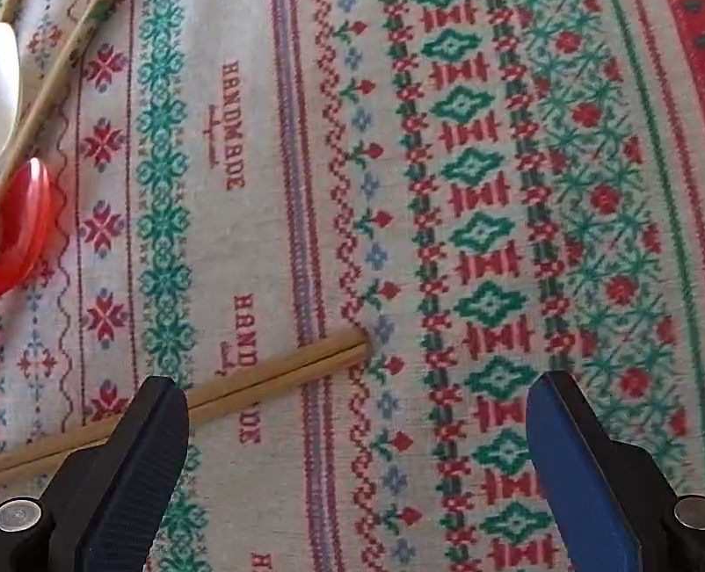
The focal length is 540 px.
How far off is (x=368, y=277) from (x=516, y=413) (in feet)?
0.166

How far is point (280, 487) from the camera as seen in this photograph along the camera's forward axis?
16.6 centimetres

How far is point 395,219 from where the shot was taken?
0.547ft

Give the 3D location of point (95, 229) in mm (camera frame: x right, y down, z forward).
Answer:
(-82, -17, 198)

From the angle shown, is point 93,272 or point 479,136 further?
point 93,272

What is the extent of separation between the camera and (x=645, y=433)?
139mm

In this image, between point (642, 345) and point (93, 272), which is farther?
point (93, 272)

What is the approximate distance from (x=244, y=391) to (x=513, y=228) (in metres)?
0.082

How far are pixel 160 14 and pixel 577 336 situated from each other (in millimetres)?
166

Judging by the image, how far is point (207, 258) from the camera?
0.602 ft

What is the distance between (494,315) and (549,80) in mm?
62

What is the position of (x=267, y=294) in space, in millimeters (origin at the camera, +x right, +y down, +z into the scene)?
(-23, 3, 176)

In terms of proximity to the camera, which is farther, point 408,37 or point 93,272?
point 93,272

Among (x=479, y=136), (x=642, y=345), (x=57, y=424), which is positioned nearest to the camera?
(x=642, y=345)

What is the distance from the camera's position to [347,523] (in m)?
0.159

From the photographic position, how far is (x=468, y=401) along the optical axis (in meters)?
0.154

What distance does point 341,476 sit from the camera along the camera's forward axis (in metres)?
0.161

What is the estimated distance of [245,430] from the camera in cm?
17.1

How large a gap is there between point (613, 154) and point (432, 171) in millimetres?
46

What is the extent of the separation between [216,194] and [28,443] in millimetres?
107

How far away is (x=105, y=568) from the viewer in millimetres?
79

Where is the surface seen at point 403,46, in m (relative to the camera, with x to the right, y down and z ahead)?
(0.014, -0.066, 0.172)

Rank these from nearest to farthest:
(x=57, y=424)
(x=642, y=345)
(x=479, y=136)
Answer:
1. (x=642, y=345)
2. (x=479, y=136)
3. (x=57, y=424)
